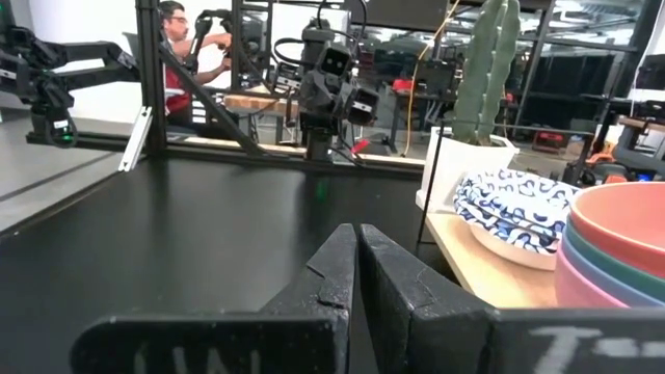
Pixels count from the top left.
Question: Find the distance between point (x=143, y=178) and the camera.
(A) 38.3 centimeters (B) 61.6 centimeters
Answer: B

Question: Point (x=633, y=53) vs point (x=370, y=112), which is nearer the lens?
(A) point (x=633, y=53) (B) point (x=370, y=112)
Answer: B

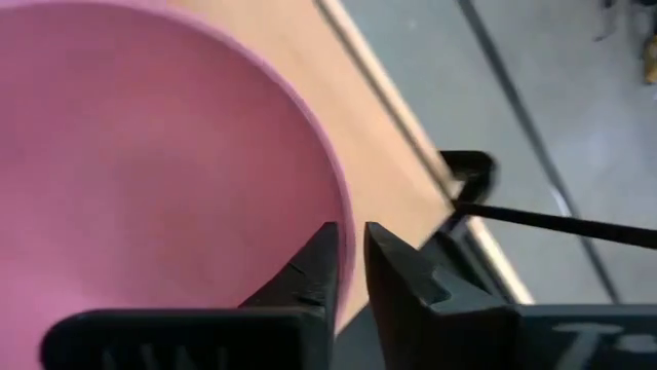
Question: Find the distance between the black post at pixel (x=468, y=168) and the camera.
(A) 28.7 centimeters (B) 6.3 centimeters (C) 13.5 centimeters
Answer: A

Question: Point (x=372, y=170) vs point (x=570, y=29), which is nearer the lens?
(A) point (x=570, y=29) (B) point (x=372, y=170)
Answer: B

